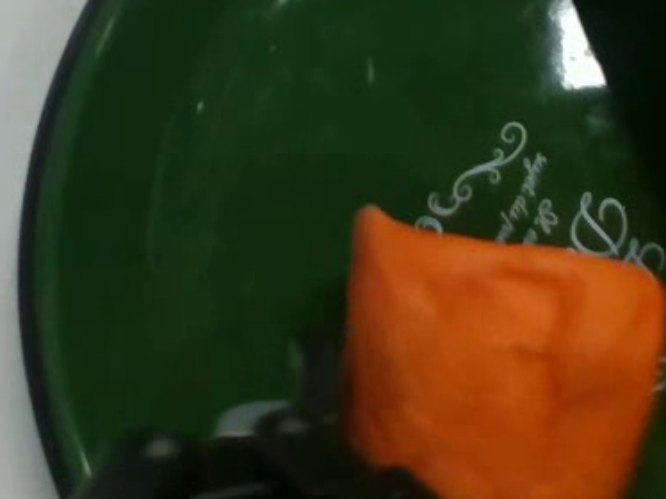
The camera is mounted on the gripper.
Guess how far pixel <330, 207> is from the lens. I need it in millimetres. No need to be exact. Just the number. 233
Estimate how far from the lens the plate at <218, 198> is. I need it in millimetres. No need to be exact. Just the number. 235
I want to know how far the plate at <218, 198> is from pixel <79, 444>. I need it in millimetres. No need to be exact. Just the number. 59
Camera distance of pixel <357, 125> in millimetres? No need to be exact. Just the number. 234
